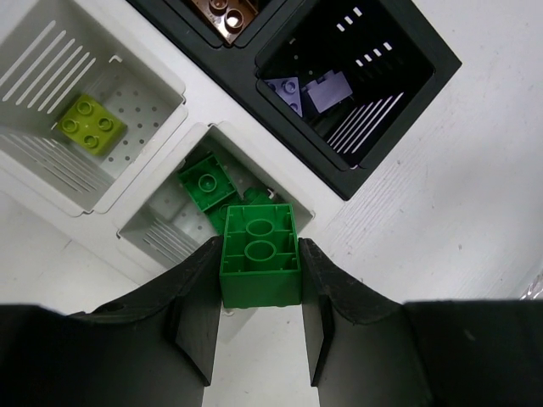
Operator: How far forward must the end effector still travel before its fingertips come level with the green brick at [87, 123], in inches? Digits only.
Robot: 4.4
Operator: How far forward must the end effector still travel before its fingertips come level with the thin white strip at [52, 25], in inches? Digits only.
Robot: 3.7
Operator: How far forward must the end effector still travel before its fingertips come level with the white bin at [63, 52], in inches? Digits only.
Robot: 4.2
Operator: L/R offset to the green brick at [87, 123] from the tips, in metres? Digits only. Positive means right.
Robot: -0.125
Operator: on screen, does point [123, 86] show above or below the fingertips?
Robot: above
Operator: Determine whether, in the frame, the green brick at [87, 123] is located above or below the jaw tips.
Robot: above
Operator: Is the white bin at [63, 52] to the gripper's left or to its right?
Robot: left
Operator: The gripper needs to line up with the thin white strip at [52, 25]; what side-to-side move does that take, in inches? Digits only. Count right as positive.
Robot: -4.1
